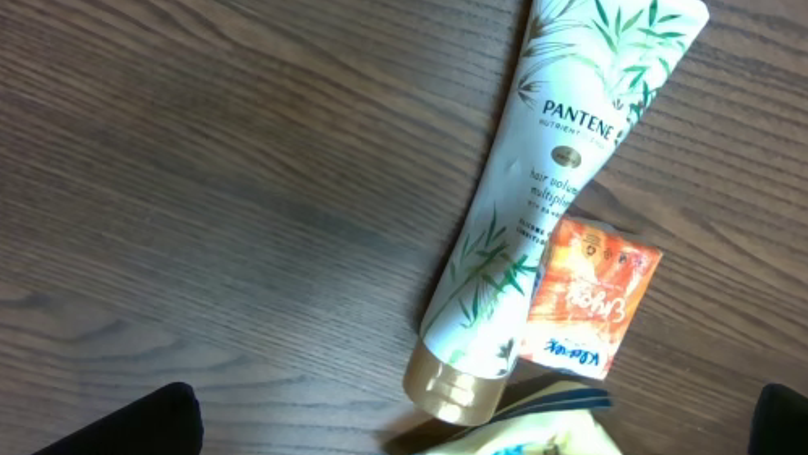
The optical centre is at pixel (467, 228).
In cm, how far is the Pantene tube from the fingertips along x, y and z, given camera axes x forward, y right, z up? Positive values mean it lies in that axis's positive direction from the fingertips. (11.7, 6.1, 11.6)
